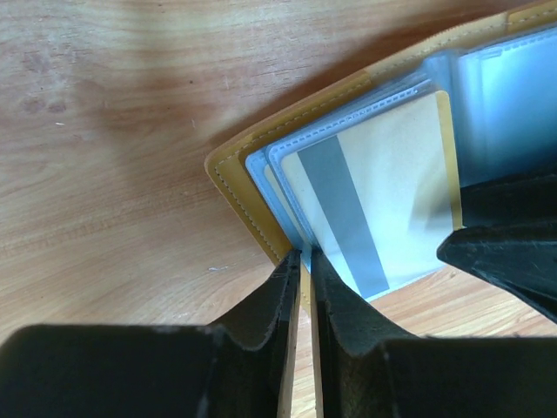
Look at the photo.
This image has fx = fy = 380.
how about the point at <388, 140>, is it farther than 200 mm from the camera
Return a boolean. False
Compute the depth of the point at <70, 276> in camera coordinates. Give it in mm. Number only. 130
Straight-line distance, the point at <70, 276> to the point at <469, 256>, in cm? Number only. 13.4
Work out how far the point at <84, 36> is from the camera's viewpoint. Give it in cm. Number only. 9.8
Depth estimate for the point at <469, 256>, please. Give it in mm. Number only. 122
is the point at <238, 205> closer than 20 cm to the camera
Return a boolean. True
